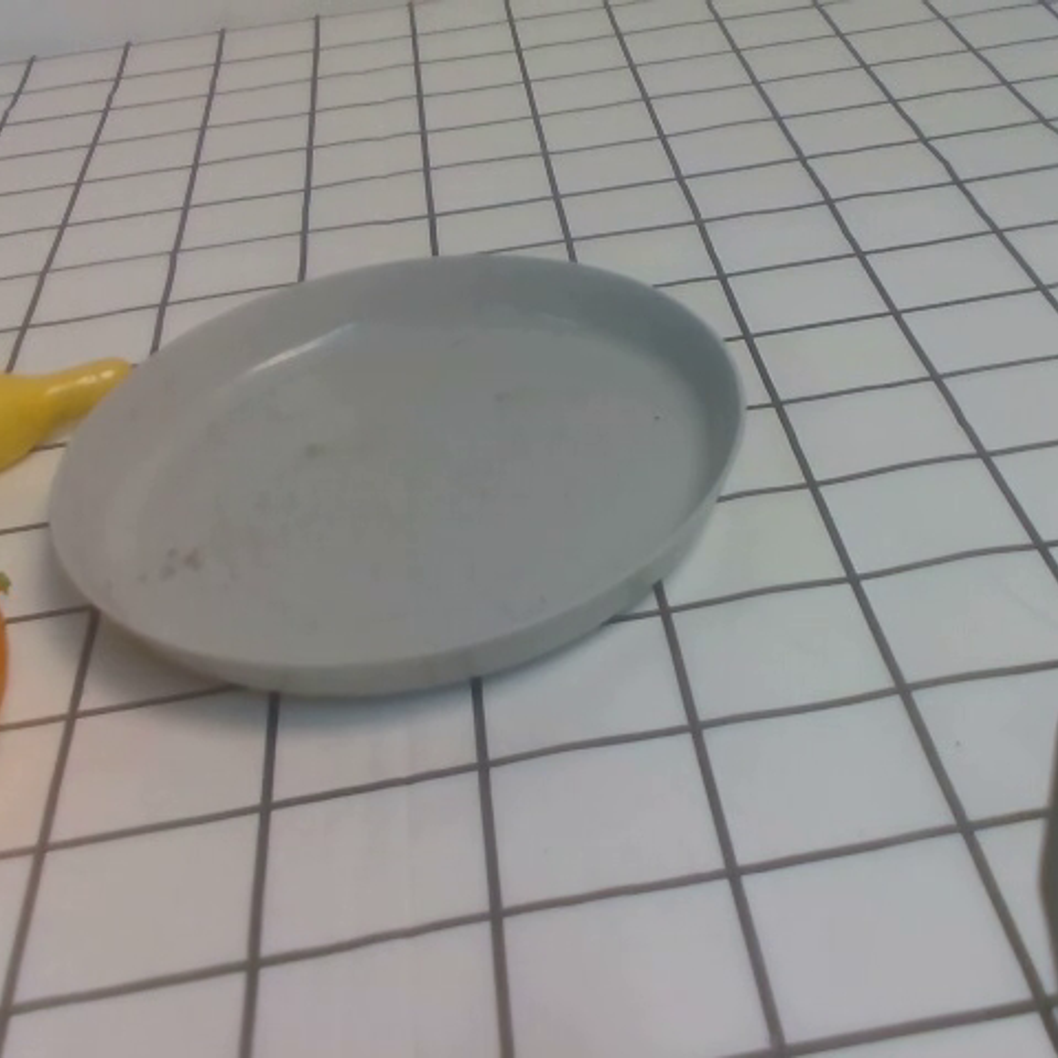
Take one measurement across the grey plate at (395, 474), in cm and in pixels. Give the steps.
Physical size ≈ 19.3 cm
Opposite edges: (55, 545), (742, 408)
Apparent size = √((742 - 55)² + (545 - 408)²) = 701 px
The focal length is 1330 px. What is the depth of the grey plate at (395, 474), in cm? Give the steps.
Distance = focal length × physical size / apparent size = 1330 × 19.3 / 701 = 36.6 cm
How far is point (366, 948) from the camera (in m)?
0.277
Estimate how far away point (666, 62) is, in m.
0.667
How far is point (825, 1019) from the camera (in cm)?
25.7
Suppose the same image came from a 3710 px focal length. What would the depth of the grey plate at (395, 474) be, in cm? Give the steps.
Distance = focal length × physical size / apparent size = 3710 × 19.3 / 701 = 102.1 cm
